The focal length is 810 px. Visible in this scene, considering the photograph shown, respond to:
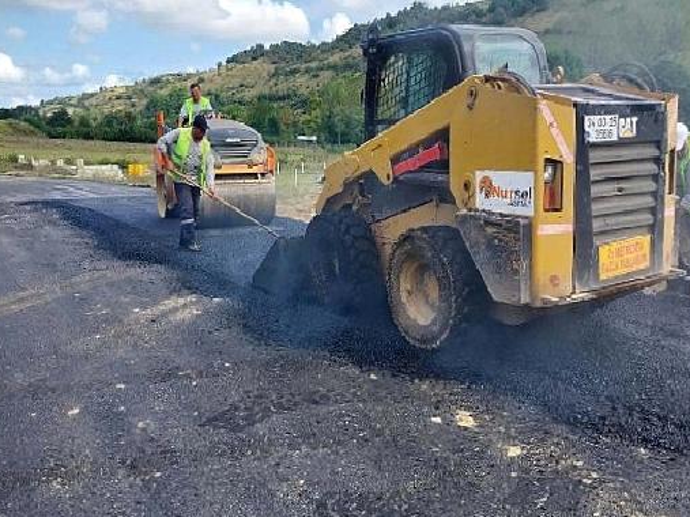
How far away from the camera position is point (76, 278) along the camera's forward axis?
7.84 metres

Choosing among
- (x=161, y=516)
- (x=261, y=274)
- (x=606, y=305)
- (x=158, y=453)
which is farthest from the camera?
(x=261, y=274)

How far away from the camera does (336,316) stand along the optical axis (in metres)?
6.17

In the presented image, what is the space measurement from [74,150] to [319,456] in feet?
170

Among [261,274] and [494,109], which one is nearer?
[494,109]

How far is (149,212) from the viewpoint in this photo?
1297 centimetres

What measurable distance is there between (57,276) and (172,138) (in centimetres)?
325

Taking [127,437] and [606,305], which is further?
[606,305]

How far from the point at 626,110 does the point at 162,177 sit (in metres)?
8.26

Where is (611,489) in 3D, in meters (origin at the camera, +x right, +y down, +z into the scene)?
(1.10, 0.95, 3.33)

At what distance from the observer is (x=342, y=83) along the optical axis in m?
39.6

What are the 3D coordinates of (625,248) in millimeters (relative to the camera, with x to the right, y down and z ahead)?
(1671, -61, 4832)

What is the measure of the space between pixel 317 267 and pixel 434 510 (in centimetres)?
335

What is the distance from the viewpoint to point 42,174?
3145 centimetres

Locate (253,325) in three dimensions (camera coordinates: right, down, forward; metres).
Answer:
(-0.67, 0.49, 5.97)

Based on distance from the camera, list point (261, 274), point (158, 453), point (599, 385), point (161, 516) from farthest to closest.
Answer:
point (261, 274), point (599, 385), point (158, 453), point (161, 516)

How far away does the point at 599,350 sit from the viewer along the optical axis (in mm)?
5126

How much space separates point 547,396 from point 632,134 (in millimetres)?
1625

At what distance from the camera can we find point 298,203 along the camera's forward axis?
47.9ft

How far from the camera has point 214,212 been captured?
10.6 m

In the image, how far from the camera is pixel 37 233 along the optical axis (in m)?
10.9

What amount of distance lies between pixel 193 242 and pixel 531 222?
219 inches

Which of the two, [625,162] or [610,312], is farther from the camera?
[610,312]
